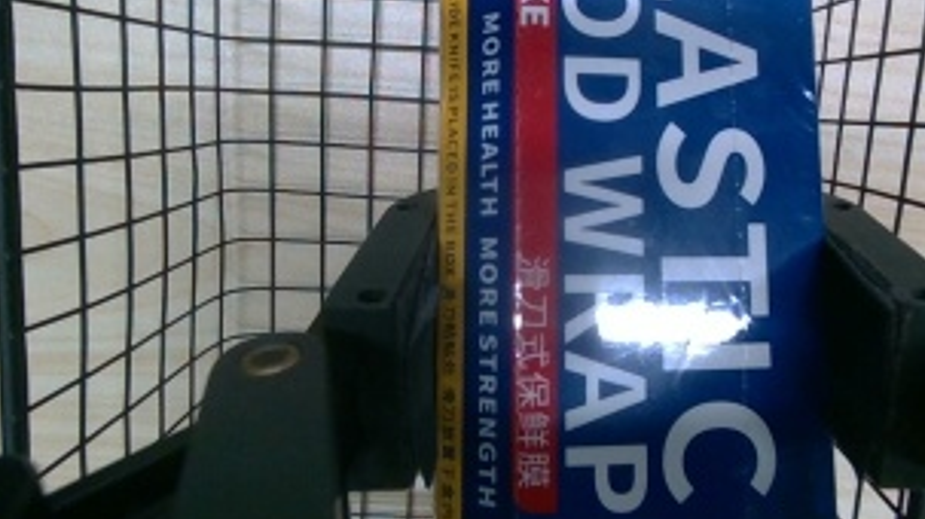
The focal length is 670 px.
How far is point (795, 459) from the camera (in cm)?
7.3
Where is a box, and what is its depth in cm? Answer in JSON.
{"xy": [636, 444], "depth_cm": 7.1}
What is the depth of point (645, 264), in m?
0.073
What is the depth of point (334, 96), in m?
0.170
